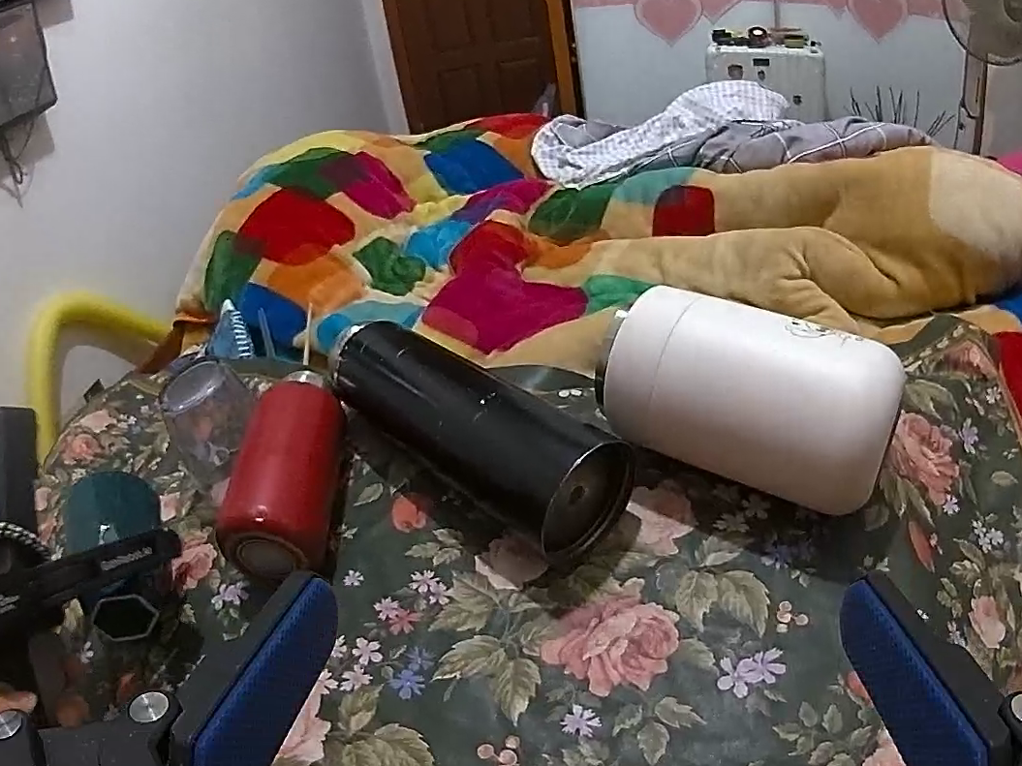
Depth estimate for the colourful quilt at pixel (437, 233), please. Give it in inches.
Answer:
32.1 in
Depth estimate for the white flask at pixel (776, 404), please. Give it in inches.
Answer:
9.3 in
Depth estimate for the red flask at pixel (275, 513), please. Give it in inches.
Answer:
10.0 in
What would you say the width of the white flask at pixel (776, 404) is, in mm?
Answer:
77 mm
